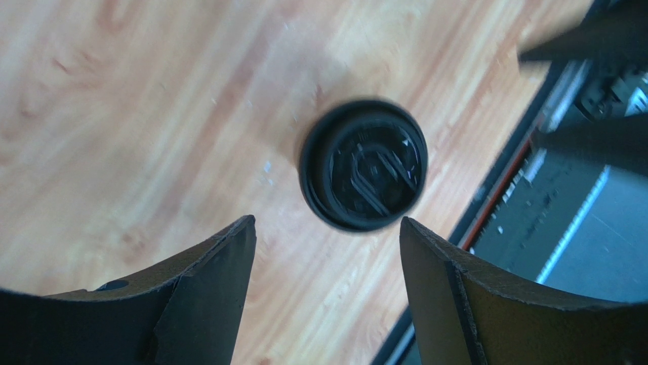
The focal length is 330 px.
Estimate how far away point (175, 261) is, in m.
0.09
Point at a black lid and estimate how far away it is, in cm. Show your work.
Pixel: (363, 161)
Endpoints: (362, 100), (362, 230)
Size in pixels = 230 − 100 = 130 px
Physical size ≈ 8.3 cm
Distance from the camera = focal length × physical size / size in pixels = 330 × 8.3 / 130 = 21.1 cm
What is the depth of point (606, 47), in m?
0.12
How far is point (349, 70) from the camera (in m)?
0.29
